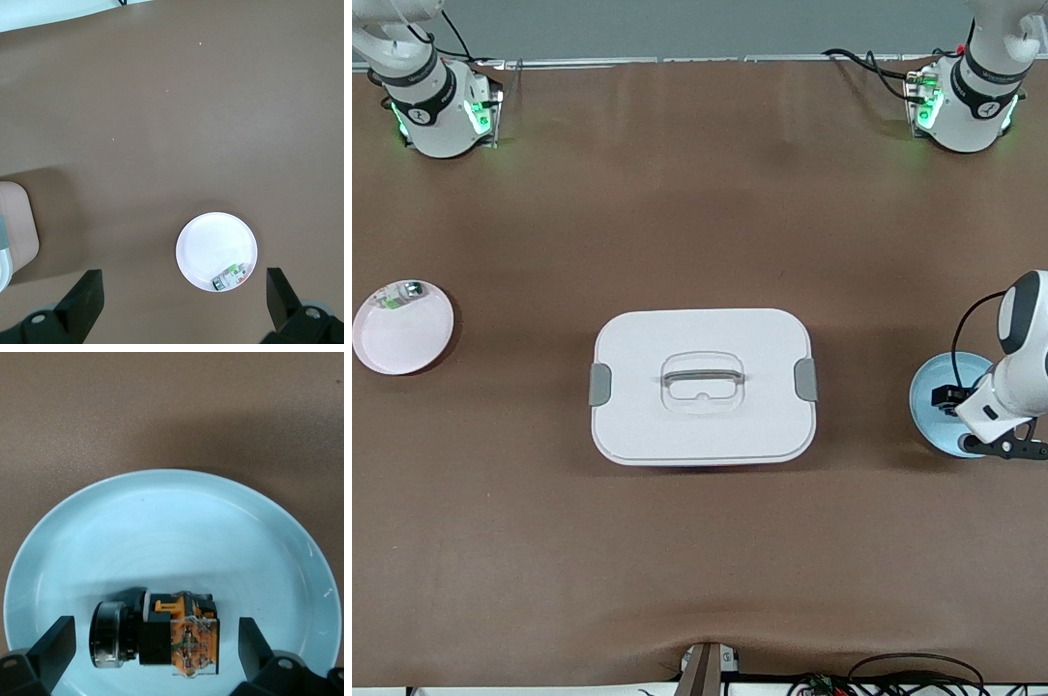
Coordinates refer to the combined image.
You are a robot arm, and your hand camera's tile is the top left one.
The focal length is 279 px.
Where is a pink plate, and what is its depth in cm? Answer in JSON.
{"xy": [209, 243], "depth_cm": 63.7}
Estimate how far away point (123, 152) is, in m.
0.638
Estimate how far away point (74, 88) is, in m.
0.634
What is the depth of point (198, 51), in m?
0.622
